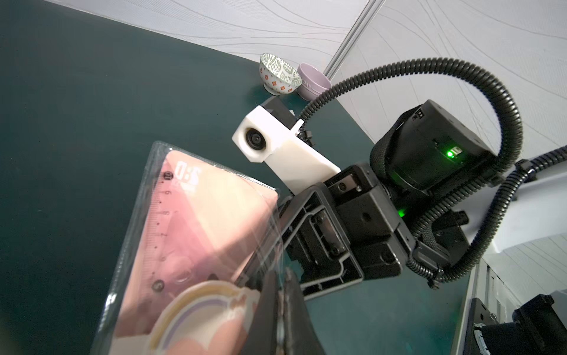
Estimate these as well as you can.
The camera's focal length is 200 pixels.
(1) Tell me how wide the patterned bowl near (282, 85) is.
(A) 18.1in
(B) 8.7in
(C) 37.5in
(D) 4.2in
Solution: D
(2) Depth to the patterned bowl near (282, 85), please.
(A) 25.9in
(B) 36.4in
(C) 18.4in
(D) 13.1in
Solution: C
(3) Please report the distance between the lens and the lilac bowl near (314, 88).
(A) 9.3in
(B) 21.1in
(C) 6.1in
(D) 14.0in
Solution: B
(4) Report the point-to-point distance between the lilac bowl near (314, 88) and the patterned bowl near (282, 85).
(A) 8.9in
(B) 4.4in
Solution: B
